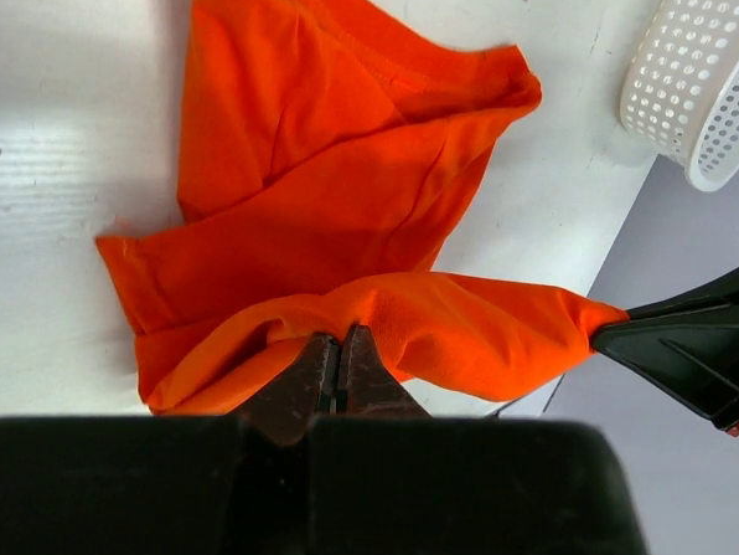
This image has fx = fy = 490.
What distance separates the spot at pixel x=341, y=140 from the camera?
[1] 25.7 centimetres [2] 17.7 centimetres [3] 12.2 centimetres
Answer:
1
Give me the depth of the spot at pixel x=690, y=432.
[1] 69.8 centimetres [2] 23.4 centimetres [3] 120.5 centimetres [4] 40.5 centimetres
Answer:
1
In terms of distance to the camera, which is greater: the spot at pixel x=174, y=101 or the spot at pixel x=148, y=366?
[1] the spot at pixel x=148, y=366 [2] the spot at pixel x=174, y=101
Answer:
1
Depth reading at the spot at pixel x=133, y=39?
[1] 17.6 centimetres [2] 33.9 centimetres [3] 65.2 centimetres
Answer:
1
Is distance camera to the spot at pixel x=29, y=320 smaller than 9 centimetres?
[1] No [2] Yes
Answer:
1
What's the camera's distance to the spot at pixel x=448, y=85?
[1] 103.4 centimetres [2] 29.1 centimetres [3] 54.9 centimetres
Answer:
2
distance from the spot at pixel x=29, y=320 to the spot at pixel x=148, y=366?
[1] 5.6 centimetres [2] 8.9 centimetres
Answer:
1
